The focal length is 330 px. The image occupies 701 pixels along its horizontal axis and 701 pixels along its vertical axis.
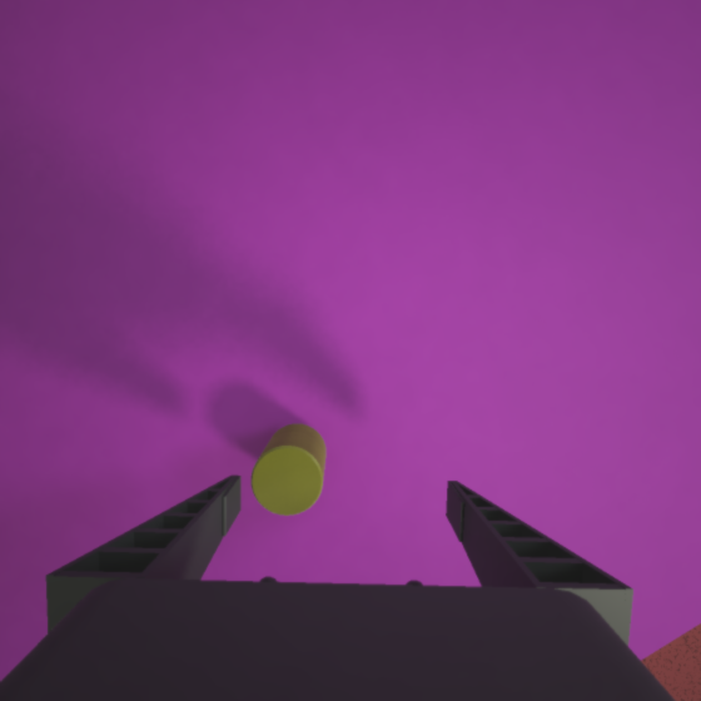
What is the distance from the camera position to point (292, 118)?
0.618ft

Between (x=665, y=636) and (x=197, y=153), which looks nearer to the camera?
(x=197, y=153)

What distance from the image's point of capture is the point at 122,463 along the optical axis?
0.649ft

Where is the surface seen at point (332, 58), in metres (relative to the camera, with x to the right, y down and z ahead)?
(-0.010, -0.165, 0.187)

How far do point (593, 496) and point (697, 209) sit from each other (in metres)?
0.185

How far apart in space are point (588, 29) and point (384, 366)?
0.226 metres

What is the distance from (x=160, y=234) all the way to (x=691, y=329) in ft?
1.061

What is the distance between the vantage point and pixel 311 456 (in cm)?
16.1

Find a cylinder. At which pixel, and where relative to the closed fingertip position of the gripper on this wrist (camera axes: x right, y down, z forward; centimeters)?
[291, 470], offset (-2.6, -0.9, 0.9)

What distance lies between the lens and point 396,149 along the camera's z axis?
19.1 centimetres

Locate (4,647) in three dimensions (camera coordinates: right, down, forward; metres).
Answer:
(-0.212, 0.182, 0.203)

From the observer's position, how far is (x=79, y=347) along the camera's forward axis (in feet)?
0.632

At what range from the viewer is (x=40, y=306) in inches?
7.50

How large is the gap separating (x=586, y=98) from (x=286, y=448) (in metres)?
0.259

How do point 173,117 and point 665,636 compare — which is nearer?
point 173,117

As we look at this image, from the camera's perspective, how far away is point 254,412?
7.81 inches

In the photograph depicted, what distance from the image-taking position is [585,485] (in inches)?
8.19
